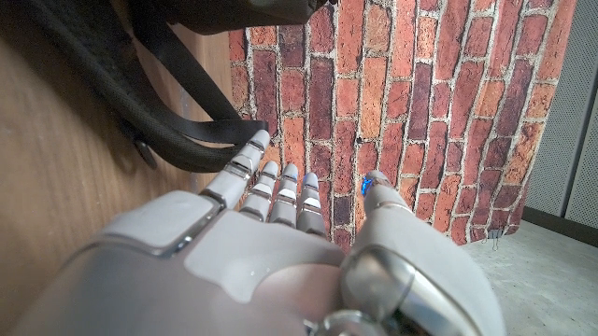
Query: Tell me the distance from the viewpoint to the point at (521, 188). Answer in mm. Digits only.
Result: 657
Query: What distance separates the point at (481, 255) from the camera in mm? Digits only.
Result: 877
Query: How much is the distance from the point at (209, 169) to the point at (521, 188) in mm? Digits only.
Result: 908
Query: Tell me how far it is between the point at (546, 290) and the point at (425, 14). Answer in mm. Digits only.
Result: 900
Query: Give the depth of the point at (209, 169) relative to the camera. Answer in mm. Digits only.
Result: 194
